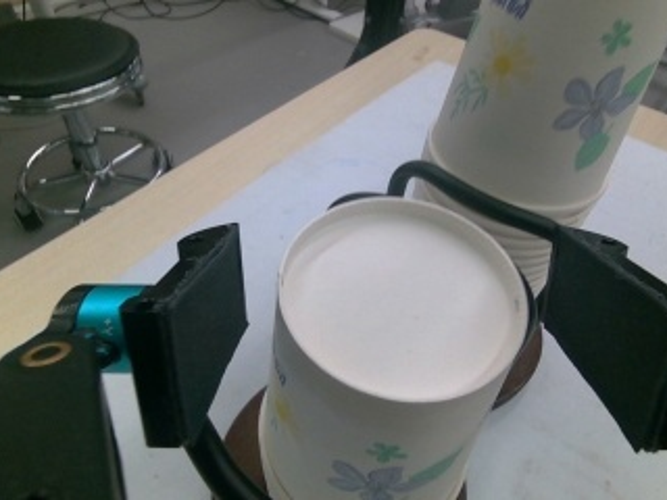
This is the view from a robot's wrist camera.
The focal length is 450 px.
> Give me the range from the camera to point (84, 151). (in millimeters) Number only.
1098
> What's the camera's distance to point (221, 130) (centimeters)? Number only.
144.3
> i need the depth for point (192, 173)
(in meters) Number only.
0.366
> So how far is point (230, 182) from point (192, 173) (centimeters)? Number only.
3.2
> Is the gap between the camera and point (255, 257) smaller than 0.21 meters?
No
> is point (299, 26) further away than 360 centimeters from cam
No
